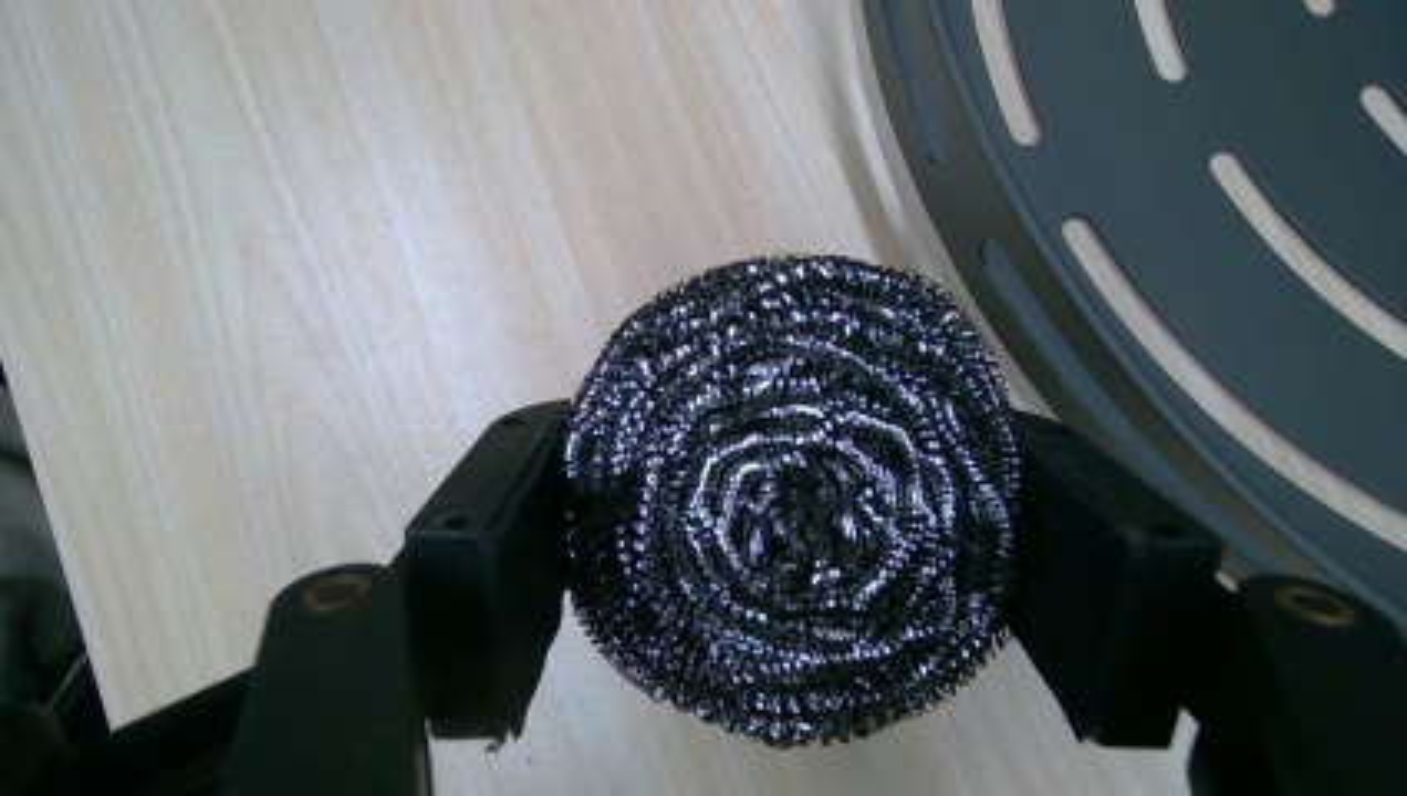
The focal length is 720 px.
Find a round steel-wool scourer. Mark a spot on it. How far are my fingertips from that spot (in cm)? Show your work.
Where the fingertips would meet: pixel (758, 453), depth ~ 11.2 cm
Round steel-wool scourer: pixel (794, 545), depth ~ 6.7 cm
Ahead = object depth - fingertip depth = 6.7 - 11.2 = -4.5 cm
Right of the fingertips ~ 0.0 cm
Down from the fingertips ~ 0.5 cm
Distance = sqrt(ahead**2 + right**2 + down**2) = sqrt((-4.5)**2 + 0.0**2 + 0.5**2) = 4.5 cm
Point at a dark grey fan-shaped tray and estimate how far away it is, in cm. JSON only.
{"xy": [1169, 223], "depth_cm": 17.4}
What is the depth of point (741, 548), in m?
0.07
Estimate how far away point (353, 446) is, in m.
0.18
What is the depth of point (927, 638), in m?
0.07
